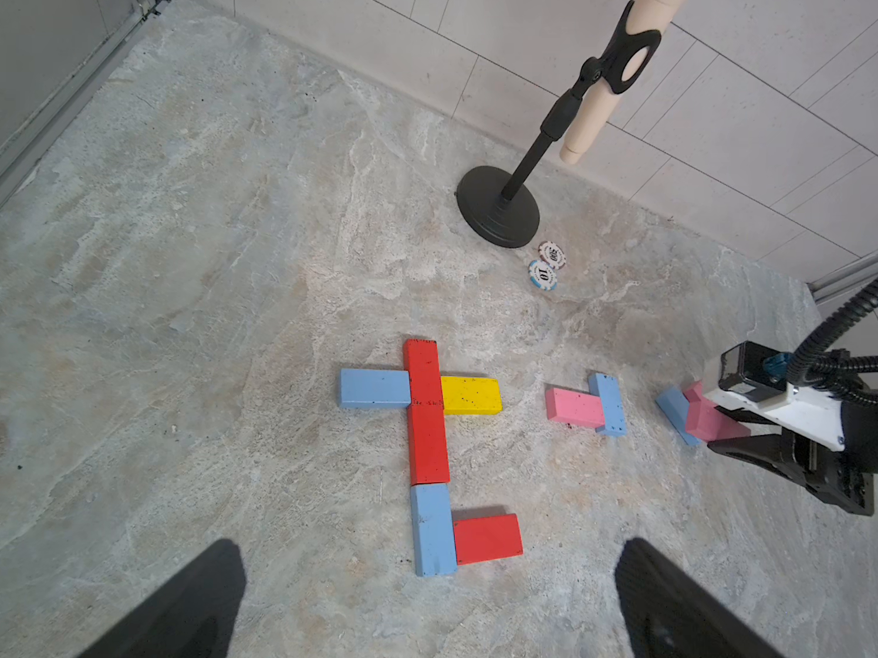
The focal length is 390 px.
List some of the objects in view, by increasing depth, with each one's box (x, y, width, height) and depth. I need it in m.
1. blue block: [410, 483, 48, 94]; 0.295 m
2. red block: [453, 514, 71, 51]; 0.311 m
3. blue block: [339, 368, 72, 40]; 0.324 m
4. red block: [403, 339, 47, 146]; 0.324 m
5. yellow block: [441, 377, 61, 38]; 0.359 m
6. blue block: [589, 373, 38, 63]; 0.424 m
7. blue block: [656, 386, 45, 60]; 0.457 m
8. poker chip: [529, 260, 28, 31]; 0.480 m
9. black microphone stand: [456, 1, 205, 247]; 0.485 m
10. poker chip: [539, 241, 27, 29]; 0.503 m

